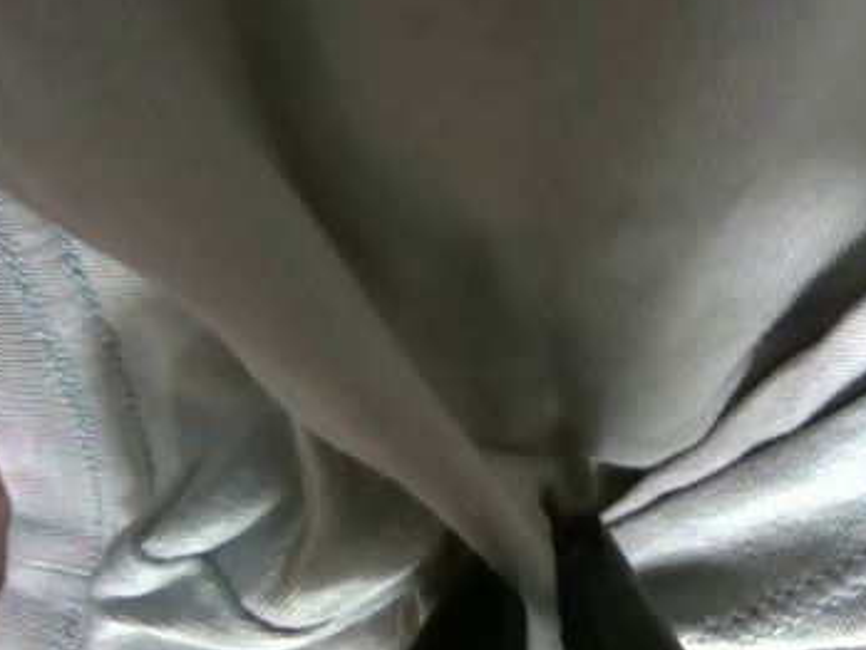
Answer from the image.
Input: In the wrist view, how should the gripper be shifted to sit in line with the cloth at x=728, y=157? [cm]
Output: Correction is 1.8 centimetres right and 4.8 centimetres up.
